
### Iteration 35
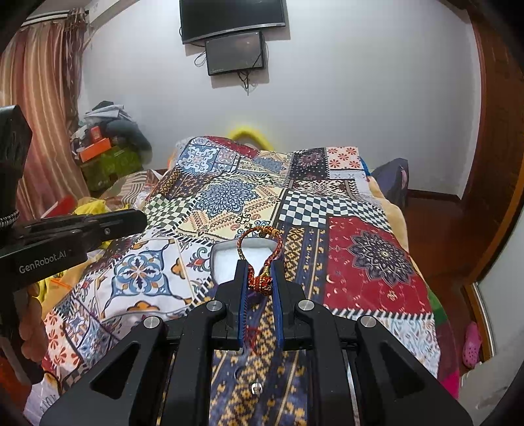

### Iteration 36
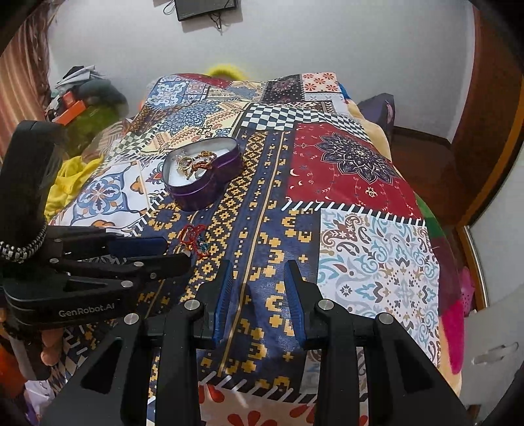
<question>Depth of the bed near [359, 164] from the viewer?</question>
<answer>21.2 centimetres.</answer>
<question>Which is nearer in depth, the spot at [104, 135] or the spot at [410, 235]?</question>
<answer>The spot at [410, 235].</answer>
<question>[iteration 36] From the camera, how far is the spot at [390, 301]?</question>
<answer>11.2 centimetres.</answer>
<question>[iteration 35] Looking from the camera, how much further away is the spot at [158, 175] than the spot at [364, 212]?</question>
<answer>59.1 centimetres.</answer>
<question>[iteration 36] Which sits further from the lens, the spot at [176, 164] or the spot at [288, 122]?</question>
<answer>The spot at [288, 122].</answer>
